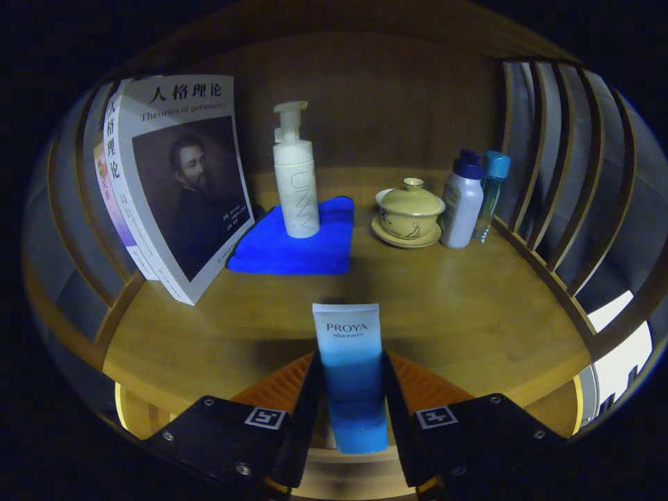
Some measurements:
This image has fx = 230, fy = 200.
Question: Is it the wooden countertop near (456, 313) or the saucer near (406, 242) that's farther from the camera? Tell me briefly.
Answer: The saucer, by depth.

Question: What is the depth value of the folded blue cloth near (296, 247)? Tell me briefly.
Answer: 0.244m.

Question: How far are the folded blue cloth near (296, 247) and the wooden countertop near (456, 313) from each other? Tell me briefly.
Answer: Best guess: 0.179m.

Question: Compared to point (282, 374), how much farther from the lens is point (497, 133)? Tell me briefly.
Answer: Close to 0.147m.

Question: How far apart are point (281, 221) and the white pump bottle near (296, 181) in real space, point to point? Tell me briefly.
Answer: Just about 0.085m.

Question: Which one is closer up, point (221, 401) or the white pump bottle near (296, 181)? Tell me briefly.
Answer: Point (221, 401), I think.

